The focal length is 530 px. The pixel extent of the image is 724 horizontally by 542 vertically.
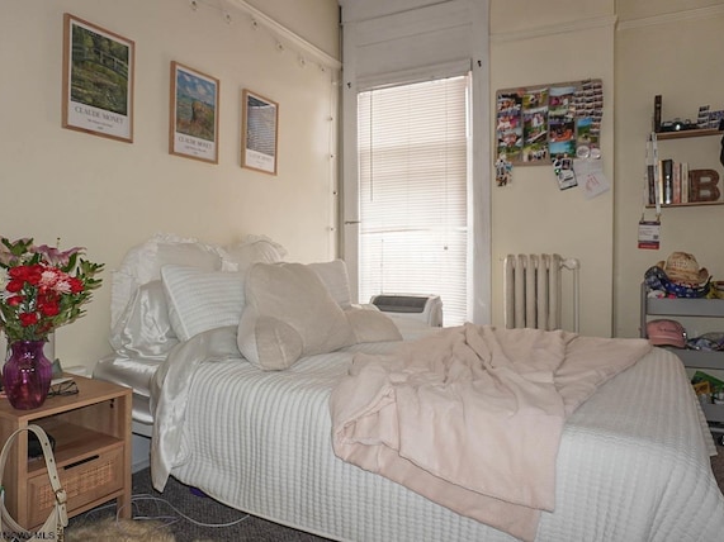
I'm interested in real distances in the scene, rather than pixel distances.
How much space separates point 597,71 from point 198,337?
292 centimetres

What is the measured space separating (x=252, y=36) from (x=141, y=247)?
1563mm

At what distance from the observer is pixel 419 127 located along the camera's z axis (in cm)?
385

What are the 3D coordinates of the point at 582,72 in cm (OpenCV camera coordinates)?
(140, -126, 338)

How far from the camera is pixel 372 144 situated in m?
3.99

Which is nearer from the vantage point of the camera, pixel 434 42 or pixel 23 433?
pixel 23 433

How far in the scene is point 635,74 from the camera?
3477 mm

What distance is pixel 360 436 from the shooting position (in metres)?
1.43

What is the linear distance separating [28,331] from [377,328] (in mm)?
1412

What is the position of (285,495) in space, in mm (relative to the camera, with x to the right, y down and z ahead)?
(-232, 684, 1599)

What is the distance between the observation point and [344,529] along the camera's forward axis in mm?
1507

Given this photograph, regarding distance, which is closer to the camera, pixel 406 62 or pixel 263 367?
pixel 263 367

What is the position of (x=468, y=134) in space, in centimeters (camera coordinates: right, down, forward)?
(74, -95, 369)

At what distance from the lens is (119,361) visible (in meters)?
2.14

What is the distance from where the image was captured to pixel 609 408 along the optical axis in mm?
1435

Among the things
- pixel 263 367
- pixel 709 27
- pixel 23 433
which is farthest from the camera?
pixel 709 27

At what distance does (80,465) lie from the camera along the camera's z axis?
168 centimetres

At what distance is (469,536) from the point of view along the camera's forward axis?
53.1 inches

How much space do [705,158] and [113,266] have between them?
345cm

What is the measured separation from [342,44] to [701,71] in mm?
2428

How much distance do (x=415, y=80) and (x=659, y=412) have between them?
118 inches

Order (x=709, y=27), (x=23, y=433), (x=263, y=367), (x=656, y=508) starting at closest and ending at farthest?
(x=656, y=508) < (x=23, y=433) < (x=263, y=367) < (x=709, y=27)

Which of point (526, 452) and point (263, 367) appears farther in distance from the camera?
point (263, 367)
